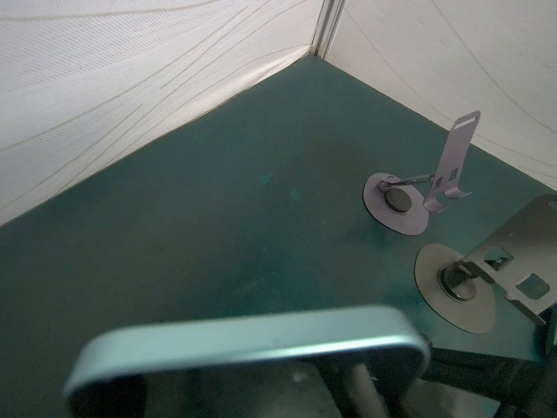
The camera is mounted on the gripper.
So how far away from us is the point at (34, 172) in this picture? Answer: Somewhere near 0.202 m.
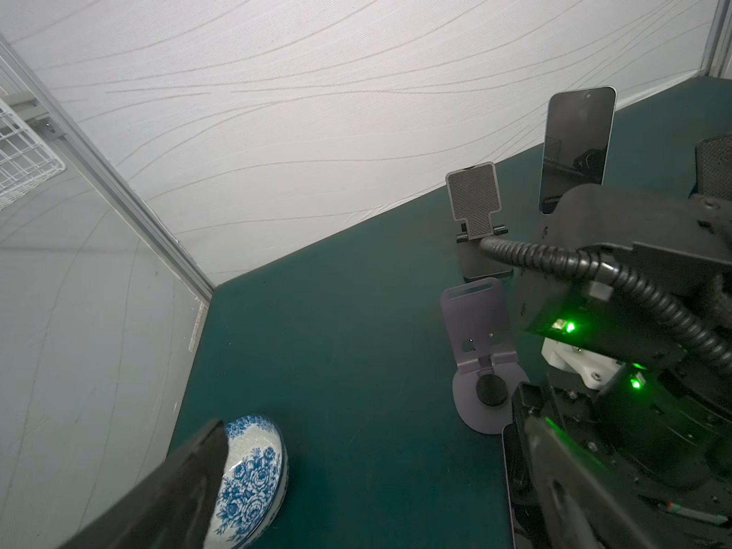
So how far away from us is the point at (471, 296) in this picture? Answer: Somewhere near 0.288 m.
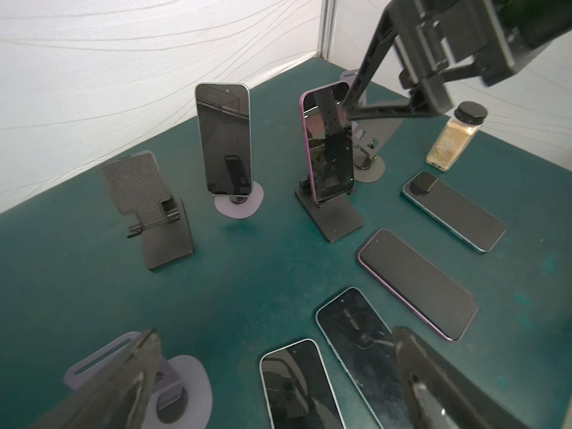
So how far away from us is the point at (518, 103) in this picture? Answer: Somewhere near 0.494 m.
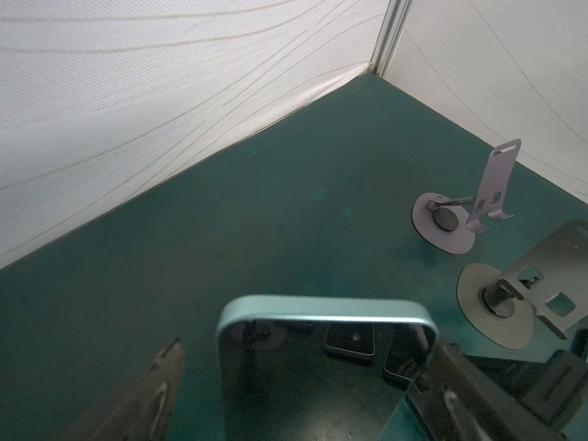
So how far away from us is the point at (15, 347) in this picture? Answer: Somewhere near 0.217 m.
